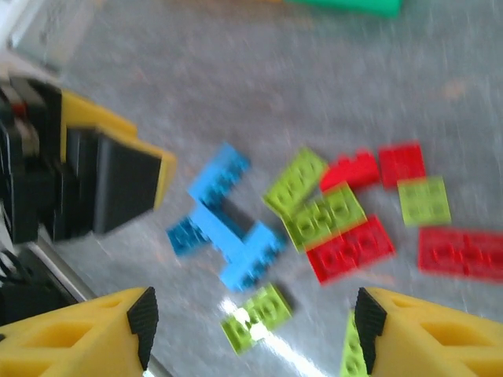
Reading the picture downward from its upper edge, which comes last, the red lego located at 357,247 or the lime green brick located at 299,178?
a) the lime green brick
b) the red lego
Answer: b
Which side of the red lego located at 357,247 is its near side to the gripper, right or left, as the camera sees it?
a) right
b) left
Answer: b
